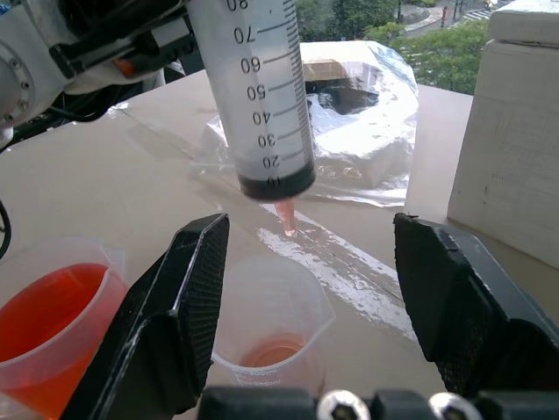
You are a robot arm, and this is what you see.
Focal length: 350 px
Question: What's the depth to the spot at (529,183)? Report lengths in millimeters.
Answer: approx. 247 mm

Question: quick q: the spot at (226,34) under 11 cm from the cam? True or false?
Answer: false

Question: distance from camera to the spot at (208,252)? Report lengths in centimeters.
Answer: approx. 7.9 cm

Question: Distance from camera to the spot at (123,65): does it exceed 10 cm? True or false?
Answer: true

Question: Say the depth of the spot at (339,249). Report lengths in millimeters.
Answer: approx. 294 mm

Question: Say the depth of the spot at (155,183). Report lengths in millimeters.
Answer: approx. 416 mm

